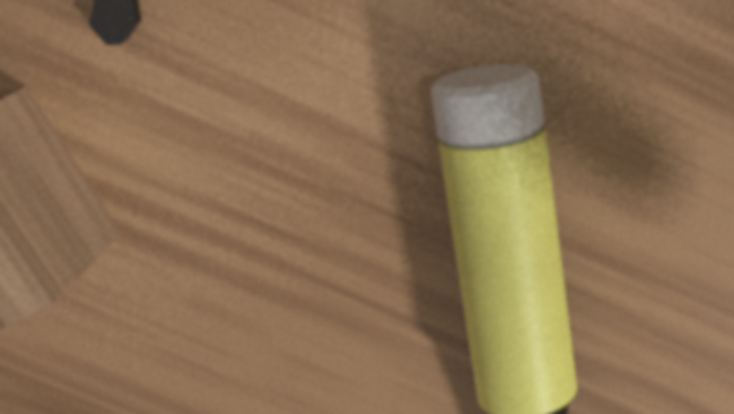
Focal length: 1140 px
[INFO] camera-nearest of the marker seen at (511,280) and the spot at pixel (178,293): The marker seen at (511,280).
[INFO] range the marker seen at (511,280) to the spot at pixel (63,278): 6.2cm.
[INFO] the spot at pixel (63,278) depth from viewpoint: 16.6cm.
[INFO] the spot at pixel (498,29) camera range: 16.6cm.
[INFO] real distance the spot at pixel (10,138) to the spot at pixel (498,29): 7.1cm.
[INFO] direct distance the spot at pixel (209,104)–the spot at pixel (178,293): 3.2cm.
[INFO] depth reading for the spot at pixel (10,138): 16.9cm.
